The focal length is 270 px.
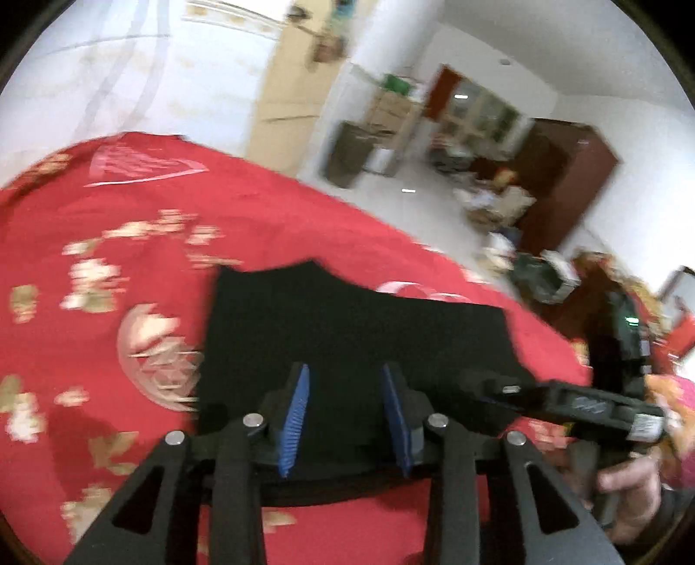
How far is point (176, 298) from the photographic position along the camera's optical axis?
0.220 metres

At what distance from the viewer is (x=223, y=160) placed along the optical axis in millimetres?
459

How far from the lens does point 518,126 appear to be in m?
3.032

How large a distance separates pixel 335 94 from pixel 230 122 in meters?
1.007

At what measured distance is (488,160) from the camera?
3.442 metres

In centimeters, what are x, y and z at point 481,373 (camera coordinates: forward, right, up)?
(16.8, 9.9, -5.3)

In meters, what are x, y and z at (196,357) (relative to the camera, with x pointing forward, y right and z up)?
(0.194, -0.122, -0.048)

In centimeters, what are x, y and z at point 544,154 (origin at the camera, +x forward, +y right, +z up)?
(229.0, 255.2, 183.9)

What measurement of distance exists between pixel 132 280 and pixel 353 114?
90.44 inches

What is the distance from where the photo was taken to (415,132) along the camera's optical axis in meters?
3.819

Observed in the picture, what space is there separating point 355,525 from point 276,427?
16.0 cm

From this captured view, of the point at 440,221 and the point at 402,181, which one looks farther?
the point at 402,181

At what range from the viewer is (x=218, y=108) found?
0.559 m

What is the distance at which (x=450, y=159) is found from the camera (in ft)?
12.876

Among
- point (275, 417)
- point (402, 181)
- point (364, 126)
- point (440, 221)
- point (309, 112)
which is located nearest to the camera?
point (275, 417)

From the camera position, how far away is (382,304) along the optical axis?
0.304 metres

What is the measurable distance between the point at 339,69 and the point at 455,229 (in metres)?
1.798

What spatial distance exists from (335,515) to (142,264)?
296 mm

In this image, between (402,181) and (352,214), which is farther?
(402,181)

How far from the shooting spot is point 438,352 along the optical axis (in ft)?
0.945

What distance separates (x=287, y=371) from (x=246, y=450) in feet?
0.500

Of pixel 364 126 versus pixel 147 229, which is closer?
pixel 147 229

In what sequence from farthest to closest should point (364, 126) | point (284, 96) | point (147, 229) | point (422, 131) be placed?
point (422, 131)
point (364, 126)
point (284, 96)
point (147, 229)
